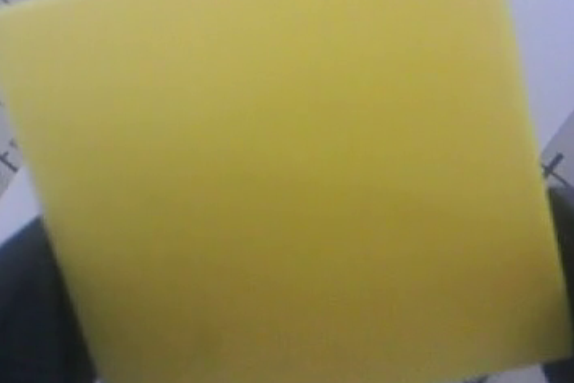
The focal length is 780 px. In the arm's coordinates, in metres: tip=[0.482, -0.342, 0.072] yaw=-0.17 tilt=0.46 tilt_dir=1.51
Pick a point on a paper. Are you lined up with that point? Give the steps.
Paper: pixel (276, 133)
Where the gripper would land: (307, 285)
Offset right in the image: about -0.004 m
Offset up in the image: about 0.023 m
Image right, in the arm's axes = (cos(yaw), sin(yaw)) = (cos(-0.17), sin(-0.17)) = (0.986, -0.169)
Image up, in the arm's axes = (-sin(yaw), cos(yaw)) = (0.169, 0.986)
Move = offset right * image right + offset up * image up = -0.004 * (0.986, -0.169) + 0.023 * (0.169, 0.986) = (0.000, 0.023) m
New position = tip + move = (0.482, -0.342) + (0.000, 0.023) = (0.482, -0.319) m
Distance to move = sqrt(0.000^2 + 0.023^2) = 0.023 m
Lined up (within 0.02 m)? 0.023 >= 0.02, so no
